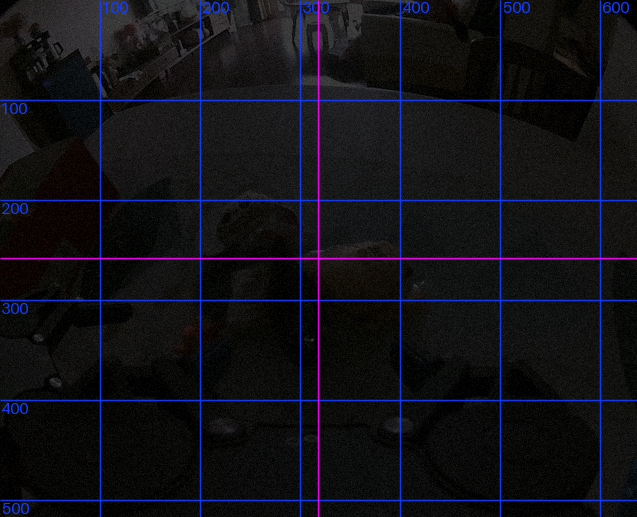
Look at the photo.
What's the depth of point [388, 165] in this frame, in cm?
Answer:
around 29.4 centimetres
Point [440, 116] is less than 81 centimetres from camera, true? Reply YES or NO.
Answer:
YES
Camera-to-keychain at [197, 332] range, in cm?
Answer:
around 20.1 centimetres
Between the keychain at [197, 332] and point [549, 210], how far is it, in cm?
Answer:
around 37.2 centimetres
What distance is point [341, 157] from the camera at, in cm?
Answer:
around 30.6 centimetres
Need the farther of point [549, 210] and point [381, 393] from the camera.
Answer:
point [549, 210]
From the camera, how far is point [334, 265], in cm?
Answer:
around 18.0 centimetres
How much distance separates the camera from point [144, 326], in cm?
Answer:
around 23.2 centimetres
